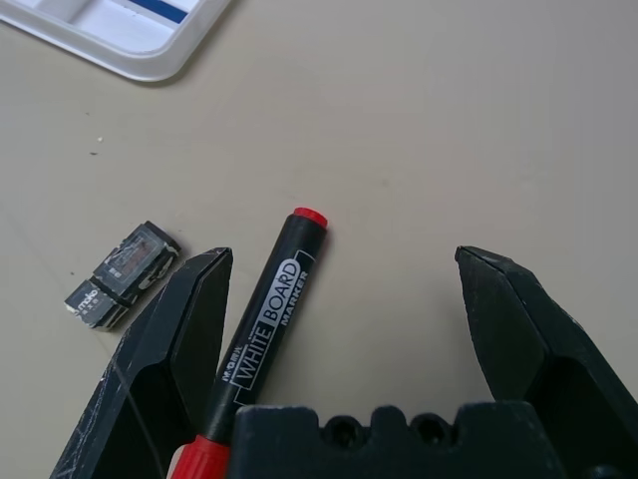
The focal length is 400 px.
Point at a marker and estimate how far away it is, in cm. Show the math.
Pixel: (263, 318)
Edge pixels: (232, 339), (273, 357)
Apparent size = sqrt((273 - 232)^2 + (357 - 339)^2) = 45 px
Real size ≈ 1.6 cm
Distance from the camera = focal length * real size / apparent size = 400 * 1.6 / 45 = 14.2 cm
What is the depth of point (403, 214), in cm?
17.8
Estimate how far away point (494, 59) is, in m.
0.21
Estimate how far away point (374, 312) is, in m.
0.16
